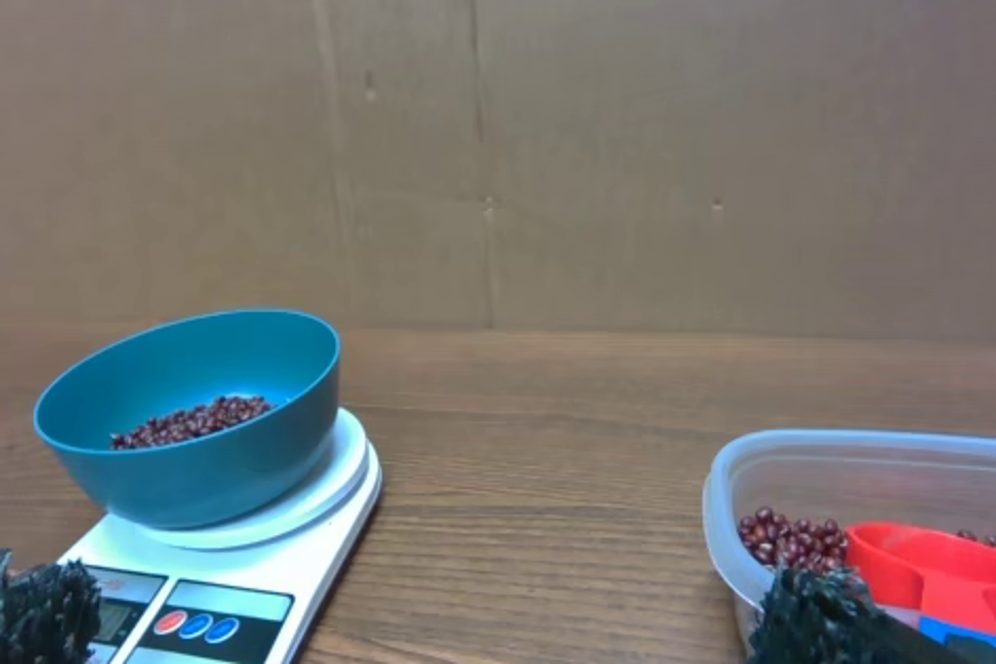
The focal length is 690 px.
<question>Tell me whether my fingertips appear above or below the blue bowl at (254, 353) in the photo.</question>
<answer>below</answer>
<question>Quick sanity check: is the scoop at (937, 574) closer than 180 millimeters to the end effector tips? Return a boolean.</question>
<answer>false</answer>
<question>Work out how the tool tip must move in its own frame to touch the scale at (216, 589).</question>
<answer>109 millimeters left, 177 millimeters down, 186 millimeters forward</answer>
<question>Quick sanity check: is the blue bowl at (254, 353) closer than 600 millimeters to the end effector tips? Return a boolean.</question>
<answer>true</answer>
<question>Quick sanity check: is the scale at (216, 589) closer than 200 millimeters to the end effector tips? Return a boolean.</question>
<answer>false</answer>
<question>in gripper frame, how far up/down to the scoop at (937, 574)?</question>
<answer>103 millimeters down</answer>
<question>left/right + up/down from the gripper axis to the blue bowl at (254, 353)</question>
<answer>125 millimeters left, 125 millimeters down</answer>
